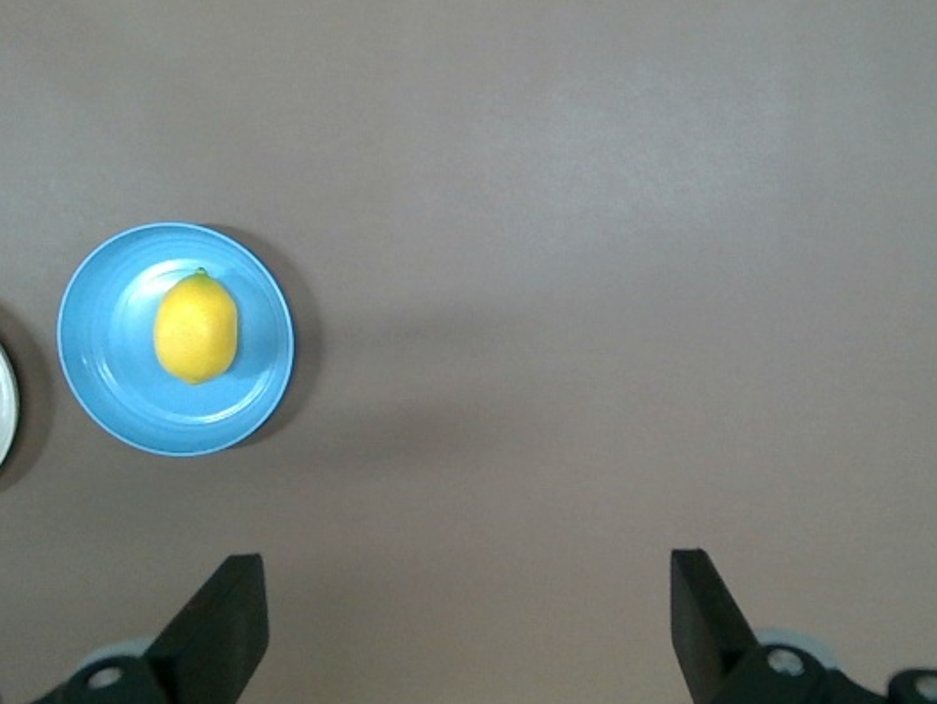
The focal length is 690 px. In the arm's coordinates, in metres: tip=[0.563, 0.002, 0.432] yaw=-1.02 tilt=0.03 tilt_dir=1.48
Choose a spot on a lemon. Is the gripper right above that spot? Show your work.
Lemon: at (196, 323)
Going straight down, the gripper lands at: (509, 327)
Gap right in the image ≈ -0.242 m
Gap up in the image ≈ 0.013 m
Image right, in the arm's axes = (cos(yaw), sin(yaw)) = (cos(-1.02), sin(-1.02)) = (0.523, -0.852)
Image up, in the arm's axes = (-sin(yaw), cos(yaw)) = (0.852, 0.523)
Move = gap right * image right + gap up * image up = -0.242 * (0.523, -0.852) + 0.013 * (0.852, 0.523) = (-0.115, 0.213) m
Goal = tip + move = (0.563, 0.002) + (-0.115, 0.213) = (0.448, 0.215) m
Length of the move = sqrt((-0.115)^2 + 0.213^2) = 0.242 m
Lined up (within 0.02 m)? 0.242 >= 0.02, so no
